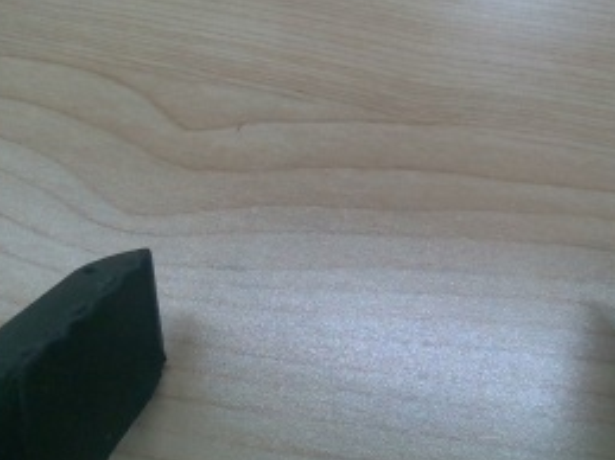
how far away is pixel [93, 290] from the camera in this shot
It's roughly 0.073 m from the lens.
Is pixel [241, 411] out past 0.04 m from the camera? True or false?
True.
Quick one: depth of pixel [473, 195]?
Roughly 0.114 m from the viewpoint.
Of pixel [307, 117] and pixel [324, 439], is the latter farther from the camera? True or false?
False.
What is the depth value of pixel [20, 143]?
Pixel [20, 143] sits about 0.131 m away.
